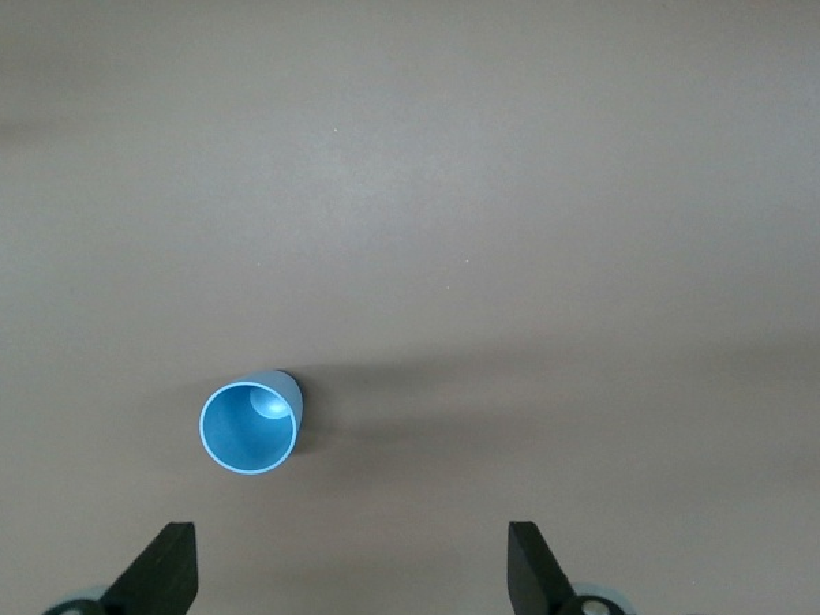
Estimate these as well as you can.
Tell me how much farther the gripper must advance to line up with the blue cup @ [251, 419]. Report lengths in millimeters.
~349 mm.
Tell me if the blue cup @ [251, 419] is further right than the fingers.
No.
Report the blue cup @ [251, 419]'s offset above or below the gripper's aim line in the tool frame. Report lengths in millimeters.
Down: 53 mm.
